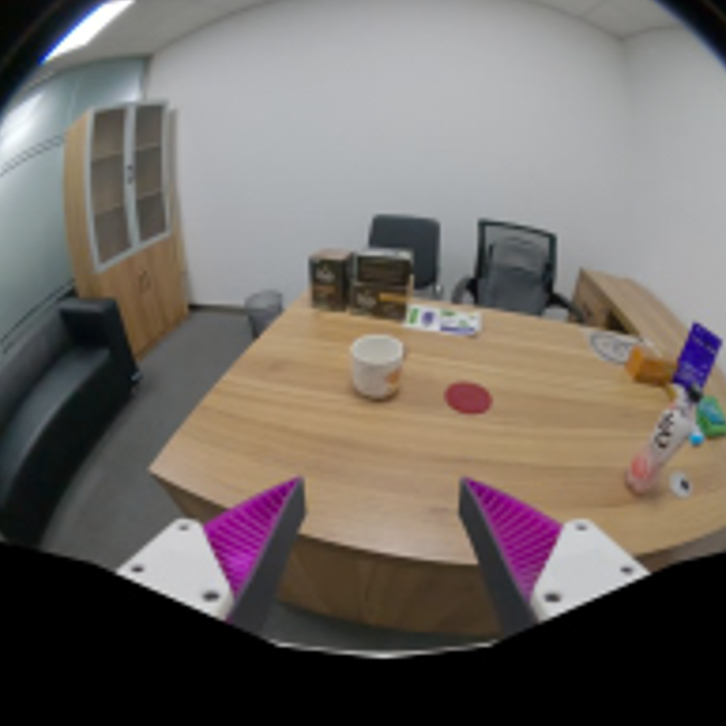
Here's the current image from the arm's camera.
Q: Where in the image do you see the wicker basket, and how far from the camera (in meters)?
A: no wicker basket in view
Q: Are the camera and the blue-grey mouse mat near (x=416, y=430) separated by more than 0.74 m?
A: not in the image
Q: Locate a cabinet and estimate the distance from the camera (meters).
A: (x=129, y=223), 1.6 m
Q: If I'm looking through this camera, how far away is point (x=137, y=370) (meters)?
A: 1.6
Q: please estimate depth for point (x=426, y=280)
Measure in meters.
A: 1.7
